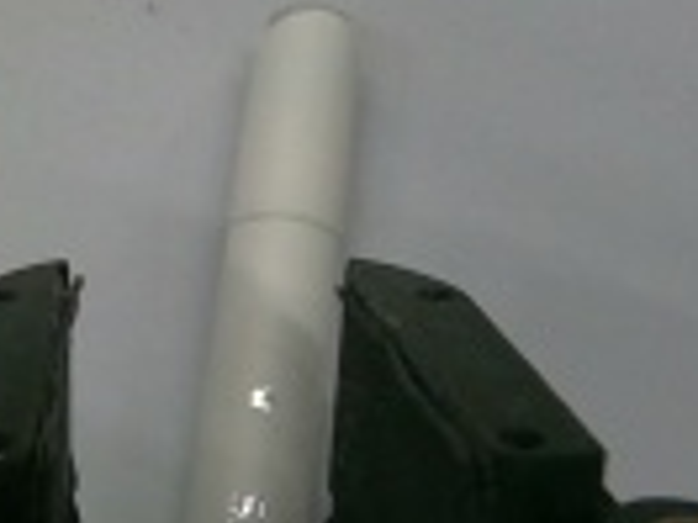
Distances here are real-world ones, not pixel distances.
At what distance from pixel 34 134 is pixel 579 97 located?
66mm

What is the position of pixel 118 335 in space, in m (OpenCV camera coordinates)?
(-0.026, 0.008, 0.129)

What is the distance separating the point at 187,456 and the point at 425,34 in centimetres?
6.0

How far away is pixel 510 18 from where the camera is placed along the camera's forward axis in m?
0.149

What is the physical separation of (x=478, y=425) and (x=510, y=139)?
73mm

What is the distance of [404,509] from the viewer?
83mm

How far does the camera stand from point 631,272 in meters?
0.139

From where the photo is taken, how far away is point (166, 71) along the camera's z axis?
0.464ft

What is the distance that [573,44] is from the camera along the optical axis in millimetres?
149

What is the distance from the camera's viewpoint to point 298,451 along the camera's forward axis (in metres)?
0.123

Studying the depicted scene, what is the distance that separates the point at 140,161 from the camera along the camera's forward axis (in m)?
0.137

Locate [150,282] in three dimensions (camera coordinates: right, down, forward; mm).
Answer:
(-23, 2, 131)

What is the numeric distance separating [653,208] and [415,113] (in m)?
0.029

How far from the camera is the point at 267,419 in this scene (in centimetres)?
12.2

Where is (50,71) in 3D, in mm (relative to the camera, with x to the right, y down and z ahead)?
(-37, -24, 140)

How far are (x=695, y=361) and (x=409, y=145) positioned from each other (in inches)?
1.56

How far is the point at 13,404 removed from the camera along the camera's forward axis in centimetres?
7.4
